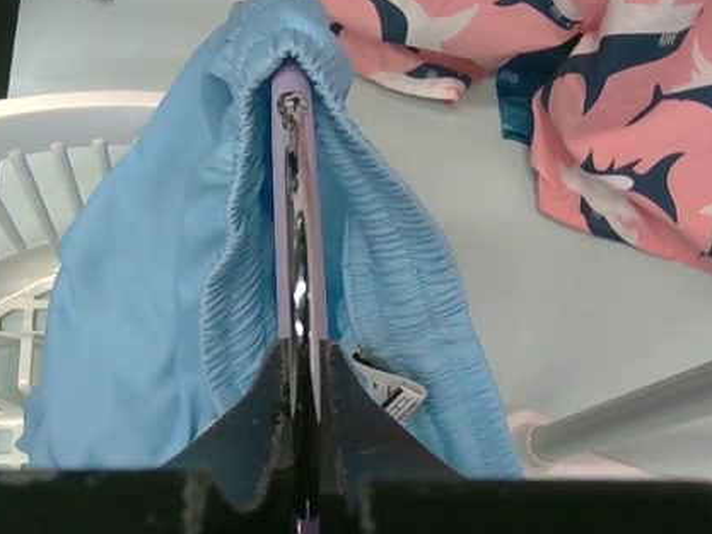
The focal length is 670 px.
**Question:** I'd like to know which is nearer the camera: point (108,354) or point (197,0).
**Answer:** point (108,354)

**Question:** Is point (321,381) or point (94,408) the nearer one?
**Answer:** point (321,381)

**Question:** Is point (303,62) nearer to the point the photo was taken from than point (671,318)? (Y/N)
**Answer:** Y

**Question:** Estimate how far from the lens point (699,263) is. Answer in inches. Round it.
**Answer:** 23 inches

**Question:** Could you work out the distance between point (108,354) and point (197,0) in inches? Round it.
**Answer:** 13 inches

